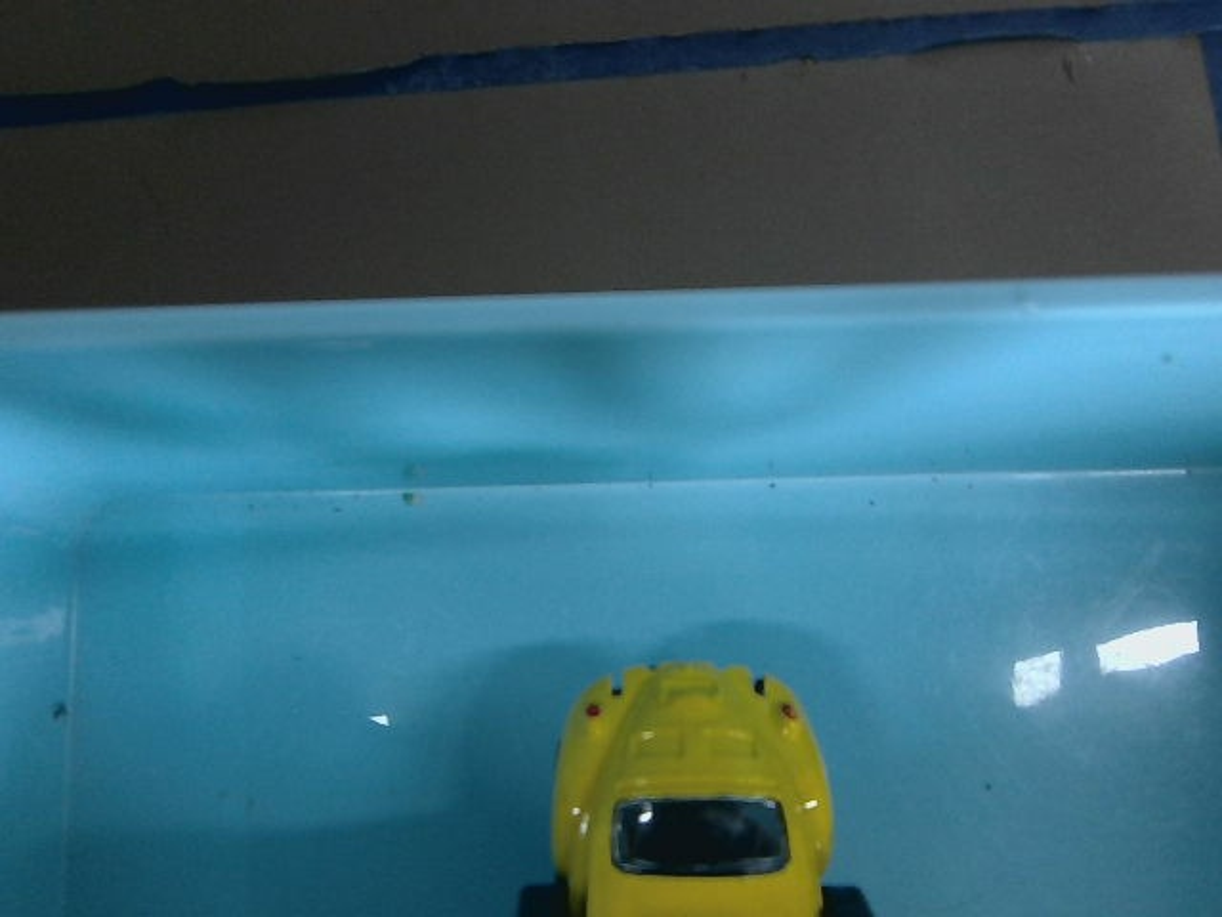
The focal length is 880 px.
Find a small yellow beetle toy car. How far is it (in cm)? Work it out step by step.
Pixel: (694, 797)
Edge pixels: (556, 789), (829, 789)
Size in pixels = 829 - 556 = 273 px
Actual size ≈ 4.5 cm
Distance from the camera = focal length · actual size / size in pixels = 880 · 4.5 / 273 = 14.5 cm
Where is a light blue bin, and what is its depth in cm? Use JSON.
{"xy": [329, 553], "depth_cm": 19.8}
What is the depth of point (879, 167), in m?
0.210
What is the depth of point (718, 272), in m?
0.208
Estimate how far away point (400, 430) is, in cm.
15.1
